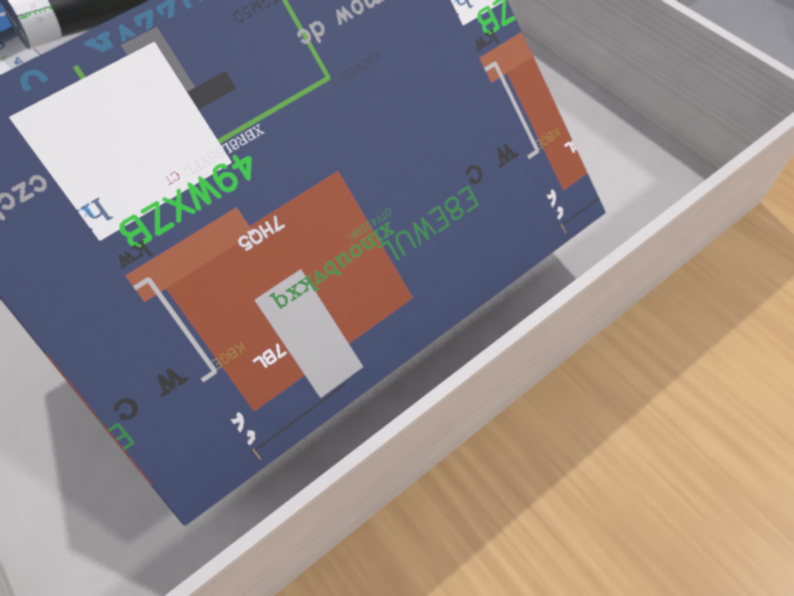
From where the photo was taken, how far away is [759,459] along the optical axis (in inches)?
10.98

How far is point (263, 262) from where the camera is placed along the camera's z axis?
23.0cm

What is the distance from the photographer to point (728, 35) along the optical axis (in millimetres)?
301

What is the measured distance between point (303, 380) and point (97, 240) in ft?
0.28

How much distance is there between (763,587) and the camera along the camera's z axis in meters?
0.26

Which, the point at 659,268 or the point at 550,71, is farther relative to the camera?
the point at 550,71

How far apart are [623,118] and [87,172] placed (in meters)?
0.29

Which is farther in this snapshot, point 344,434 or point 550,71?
point 550,71

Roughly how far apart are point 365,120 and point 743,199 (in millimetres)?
194

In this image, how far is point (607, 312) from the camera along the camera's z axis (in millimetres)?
295

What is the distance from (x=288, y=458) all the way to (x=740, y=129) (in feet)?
0.89

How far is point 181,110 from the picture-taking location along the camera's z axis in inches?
8.46

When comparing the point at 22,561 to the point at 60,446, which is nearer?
the point at 22,561

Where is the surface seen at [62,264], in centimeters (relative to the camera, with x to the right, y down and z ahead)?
(-10.7, -1.1, 20.6)

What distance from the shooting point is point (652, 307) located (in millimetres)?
318

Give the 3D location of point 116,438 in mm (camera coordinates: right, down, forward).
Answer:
(-94, 47, 217)

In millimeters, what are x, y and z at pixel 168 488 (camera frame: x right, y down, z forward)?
(-80, 66, 225)

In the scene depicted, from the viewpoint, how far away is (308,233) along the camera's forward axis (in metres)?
0.23

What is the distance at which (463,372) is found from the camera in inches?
8.96

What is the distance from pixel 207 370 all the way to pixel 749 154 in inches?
9.11

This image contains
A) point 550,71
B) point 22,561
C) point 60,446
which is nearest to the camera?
point 22,561

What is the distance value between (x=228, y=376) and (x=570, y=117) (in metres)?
0.26

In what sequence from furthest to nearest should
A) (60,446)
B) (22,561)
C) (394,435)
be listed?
(60,446)
(22,561)
(394,435)
